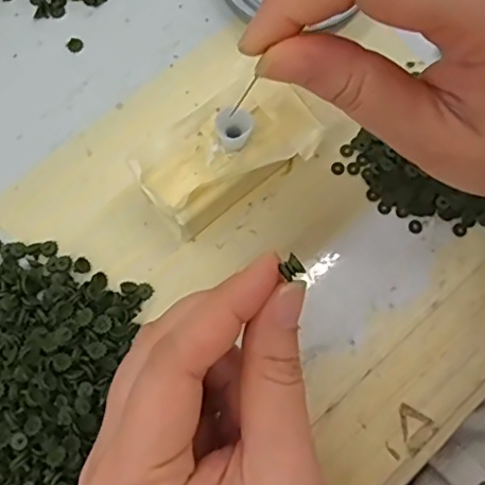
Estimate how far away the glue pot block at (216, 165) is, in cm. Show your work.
Edges: (156, 209), (299, 94)
Actual size ≈ 7.7 cm
Size in the image = √((299 − 156)² + (209 − 94)²) = 184 px
Focal length ≈ 600 px
Distance from the camera = focal length × actual size / size in the image = 600 × 7.7 / 184 = 25.1 cm
